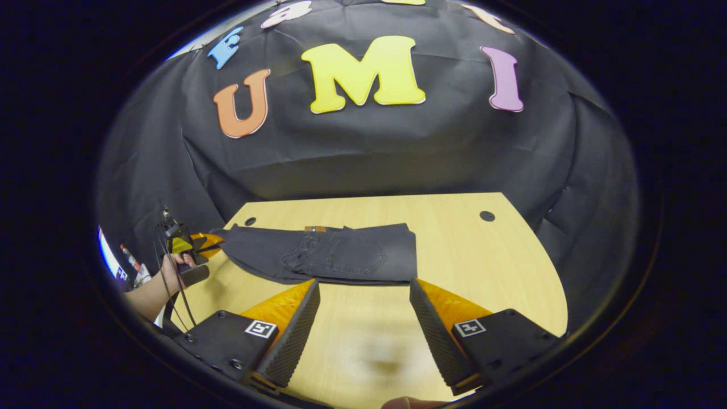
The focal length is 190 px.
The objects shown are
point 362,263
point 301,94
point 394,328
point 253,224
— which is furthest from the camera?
point 253,224

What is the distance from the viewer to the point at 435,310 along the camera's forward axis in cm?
9.2

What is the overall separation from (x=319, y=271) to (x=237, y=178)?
66.9 cm

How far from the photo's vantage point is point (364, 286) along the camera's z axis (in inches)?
14.33

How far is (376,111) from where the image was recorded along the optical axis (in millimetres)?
476

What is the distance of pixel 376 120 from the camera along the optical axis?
0.494m

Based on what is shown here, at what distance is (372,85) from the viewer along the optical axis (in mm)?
422

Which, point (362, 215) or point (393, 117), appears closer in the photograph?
point (393, 117)

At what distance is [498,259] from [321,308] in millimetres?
435

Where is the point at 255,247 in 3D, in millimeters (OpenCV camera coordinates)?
(-342, 137, 487)

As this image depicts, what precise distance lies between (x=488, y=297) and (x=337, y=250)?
1.185ft

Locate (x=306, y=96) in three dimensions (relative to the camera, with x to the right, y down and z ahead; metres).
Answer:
(-0.190, -0.414, 0.465)

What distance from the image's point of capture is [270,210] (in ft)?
2.335

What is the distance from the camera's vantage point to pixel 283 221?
62.5cm

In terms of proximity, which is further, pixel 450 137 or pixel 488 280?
pixel 450 137

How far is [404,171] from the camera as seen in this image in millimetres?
596

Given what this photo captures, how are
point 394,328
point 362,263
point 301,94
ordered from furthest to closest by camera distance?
point 301,94 → point 362,263 → point 394,328

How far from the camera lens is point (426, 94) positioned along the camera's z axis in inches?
16.21

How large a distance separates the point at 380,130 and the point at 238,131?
1.881 feet

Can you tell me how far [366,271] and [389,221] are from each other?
23.4 centimetres

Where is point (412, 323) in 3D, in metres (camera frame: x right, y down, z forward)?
(0.091, 0.246, 0.273)

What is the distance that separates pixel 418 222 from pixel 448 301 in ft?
1.428
